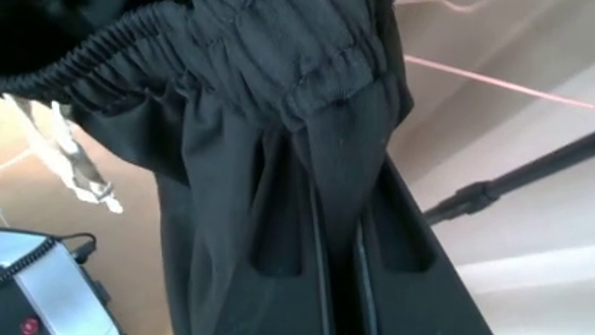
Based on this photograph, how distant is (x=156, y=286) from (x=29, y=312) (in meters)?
0.320

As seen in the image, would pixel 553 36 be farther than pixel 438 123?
No

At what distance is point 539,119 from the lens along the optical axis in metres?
0.719

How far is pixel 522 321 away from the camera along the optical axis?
3.262 feet

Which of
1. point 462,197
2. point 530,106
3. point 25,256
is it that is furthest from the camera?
point 25,256

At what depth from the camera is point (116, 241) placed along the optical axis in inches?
46.02

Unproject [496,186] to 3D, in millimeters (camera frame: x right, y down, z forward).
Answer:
(214, 21, 506)

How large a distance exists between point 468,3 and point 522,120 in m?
0.206

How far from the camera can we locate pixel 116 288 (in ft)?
3.742

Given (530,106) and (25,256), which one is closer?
(530,106)

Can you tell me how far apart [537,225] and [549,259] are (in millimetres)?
69

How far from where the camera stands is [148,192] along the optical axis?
3.998 ft

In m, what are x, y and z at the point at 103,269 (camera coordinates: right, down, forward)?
(-0.481, 0.251, 1.143)

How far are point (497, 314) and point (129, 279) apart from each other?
870mm

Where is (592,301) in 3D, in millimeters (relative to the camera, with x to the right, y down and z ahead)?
(503, 227, 806)

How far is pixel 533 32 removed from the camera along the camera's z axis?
0.646 m

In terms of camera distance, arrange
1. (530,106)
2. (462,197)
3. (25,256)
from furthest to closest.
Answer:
1. (25,256)
2. (530,106)
3. (462,197)

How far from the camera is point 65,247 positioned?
3.102 ft

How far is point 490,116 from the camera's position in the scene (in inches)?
31.46

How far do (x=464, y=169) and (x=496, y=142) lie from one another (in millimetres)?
128

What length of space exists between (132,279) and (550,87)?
39.27 inches

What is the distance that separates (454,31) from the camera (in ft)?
2.478

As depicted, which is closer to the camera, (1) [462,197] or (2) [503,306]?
(1) [462,197]
